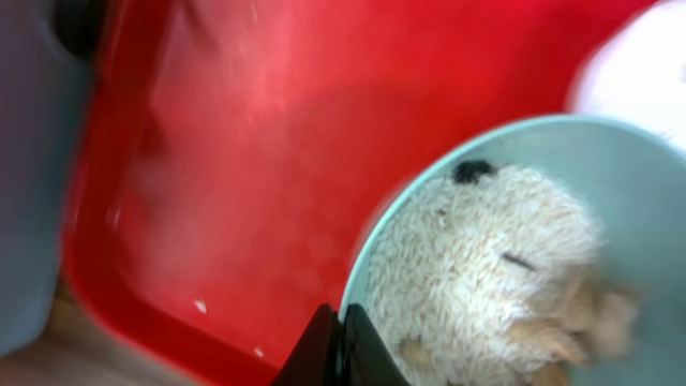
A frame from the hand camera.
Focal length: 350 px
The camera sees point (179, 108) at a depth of 0.16 m.
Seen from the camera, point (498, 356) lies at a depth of 0.14 m.
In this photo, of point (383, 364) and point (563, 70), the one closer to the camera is point (383, 364).
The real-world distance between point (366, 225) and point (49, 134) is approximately 0.14 m.
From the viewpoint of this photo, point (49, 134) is 0.15 m away.
